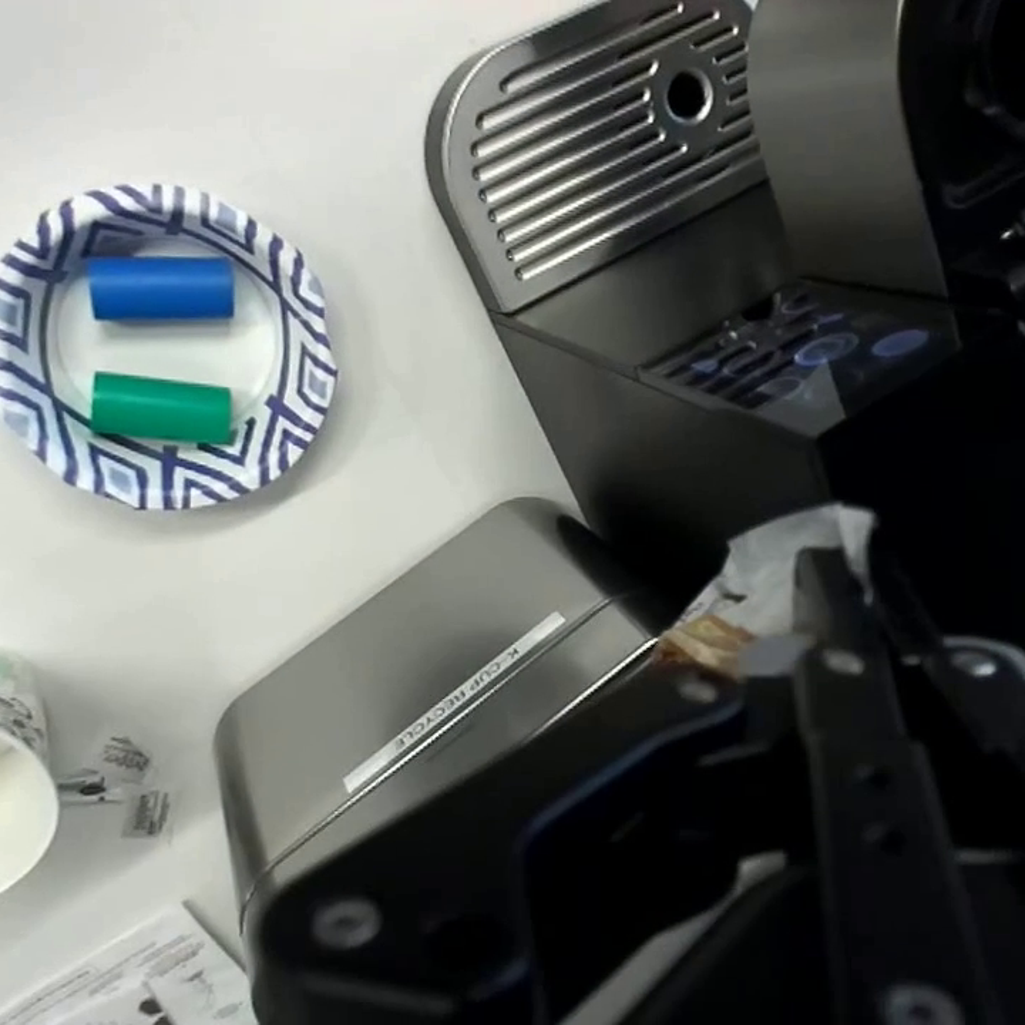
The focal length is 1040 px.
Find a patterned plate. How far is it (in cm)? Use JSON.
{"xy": [155, 474], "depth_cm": 50.8}
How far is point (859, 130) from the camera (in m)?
0.346
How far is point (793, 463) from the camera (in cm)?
32.3
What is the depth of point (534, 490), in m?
0.624
